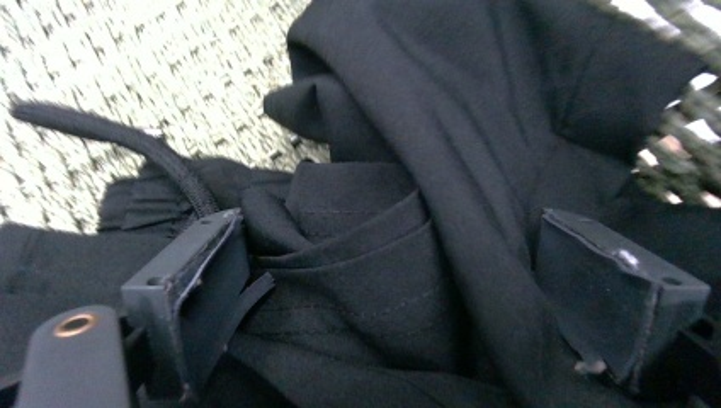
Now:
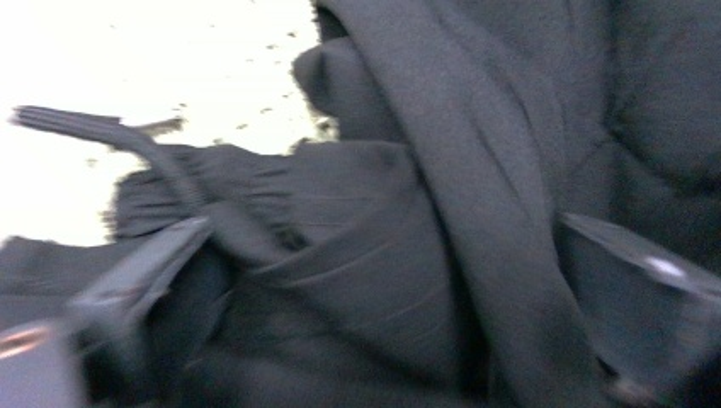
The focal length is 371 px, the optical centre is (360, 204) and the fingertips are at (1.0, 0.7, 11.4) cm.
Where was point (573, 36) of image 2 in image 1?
[512, 62]
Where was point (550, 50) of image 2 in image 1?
[495, 72]
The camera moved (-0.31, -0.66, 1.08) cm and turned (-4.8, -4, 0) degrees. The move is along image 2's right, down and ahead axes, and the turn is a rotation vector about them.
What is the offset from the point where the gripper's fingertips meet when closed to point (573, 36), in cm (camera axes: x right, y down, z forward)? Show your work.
Match in image 1: (512, 62)
Lens distortion: small, but there's too little parallax to triangulate reliably
Depth by eye ≈ 11.7 cm
Right of the camera = (x - centre x) · depth / focal length = (573 - 360) · 11.7 / 371 = 6.7 cm
Down from the camera = (y - centre y) · depth / focal length = (36 - 204) · 11.7 / 371 = -5.3 cm
From the fingertips = (right, down, depth) - fingertips = (6.7, -5.3, 11.7) - (1.0, 0.7, 11.4) = (5.7, -6.0, 0.3) cm
Between the fingers? no
